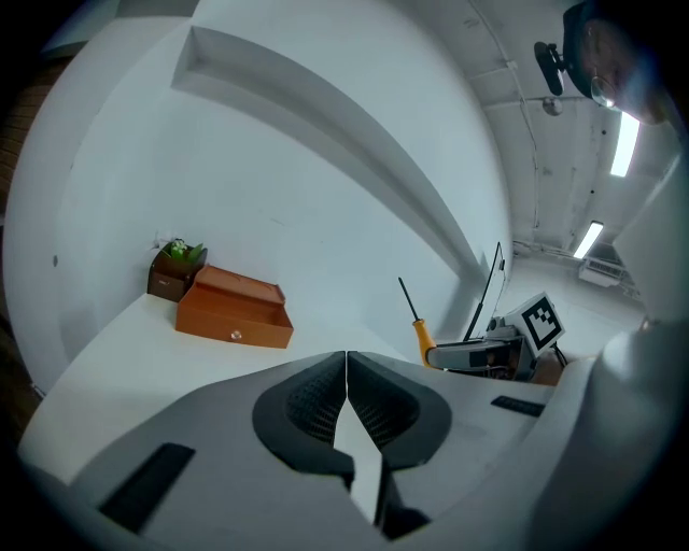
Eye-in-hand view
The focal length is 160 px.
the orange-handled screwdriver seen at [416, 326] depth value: 22.8 cm
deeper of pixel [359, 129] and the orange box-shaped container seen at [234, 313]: pixel [359, 129]
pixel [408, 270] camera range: 101.7 cm
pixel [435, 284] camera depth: 126.9 cm
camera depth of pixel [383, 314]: 98.3 cm
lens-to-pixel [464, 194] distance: 93.8 cm
